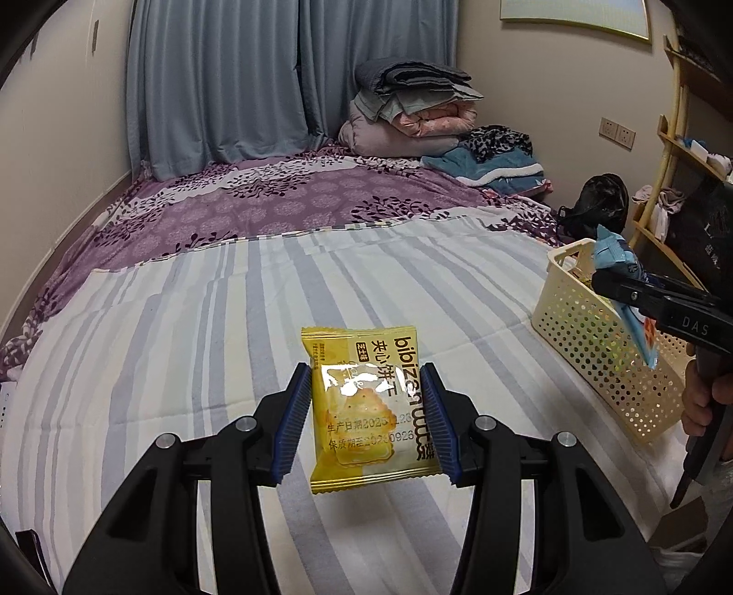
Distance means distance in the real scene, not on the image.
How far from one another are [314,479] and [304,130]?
4.849 feet

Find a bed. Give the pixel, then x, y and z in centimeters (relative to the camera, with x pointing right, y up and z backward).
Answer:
[284,293], at (-11.3, 0.9, -39.3)

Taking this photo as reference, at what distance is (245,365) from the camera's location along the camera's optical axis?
285mm

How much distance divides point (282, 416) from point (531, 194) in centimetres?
137.8

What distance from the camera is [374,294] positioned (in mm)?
390

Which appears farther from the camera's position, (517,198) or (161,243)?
(517,198)

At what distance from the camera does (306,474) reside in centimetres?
19.8

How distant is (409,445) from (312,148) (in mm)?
1499

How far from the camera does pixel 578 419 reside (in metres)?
0.223

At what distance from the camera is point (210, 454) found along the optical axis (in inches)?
2.50

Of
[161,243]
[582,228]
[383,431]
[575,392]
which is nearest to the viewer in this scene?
[383,431]

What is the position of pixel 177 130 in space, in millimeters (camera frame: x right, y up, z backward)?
(-899, 820, -955)

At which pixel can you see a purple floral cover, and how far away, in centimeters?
(275, 202), 82.5 centimeters

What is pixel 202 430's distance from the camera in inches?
8.51

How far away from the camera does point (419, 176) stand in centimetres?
105.1

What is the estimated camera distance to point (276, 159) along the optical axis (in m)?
1.203

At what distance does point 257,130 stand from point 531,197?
137.1 cm

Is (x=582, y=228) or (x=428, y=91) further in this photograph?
(x=428, y=91)

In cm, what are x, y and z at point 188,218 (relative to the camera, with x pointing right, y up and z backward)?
(-54.9, 25.7, -73.8)
